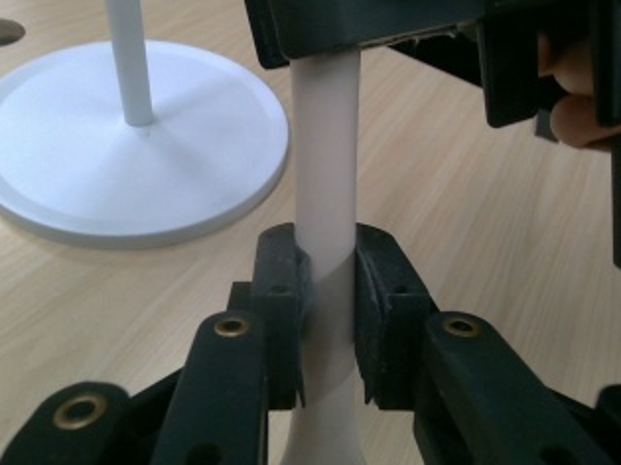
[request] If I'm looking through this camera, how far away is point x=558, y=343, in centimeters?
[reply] Looks like 24.9 centimeters.
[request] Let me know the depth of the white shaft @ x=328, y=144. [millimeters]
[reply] About 86 millimeters from the camera.
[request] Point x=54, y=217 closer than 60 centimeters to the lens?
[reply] Yes.
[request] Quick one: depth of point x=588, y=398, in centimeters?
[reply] About 23.0 centimeters from the camera.
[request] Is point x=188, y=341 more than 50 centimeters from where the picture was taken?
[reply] No.
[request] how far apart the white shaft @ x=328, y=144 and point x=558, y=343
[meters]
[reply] Roughly 0.227 meters in a straight line.
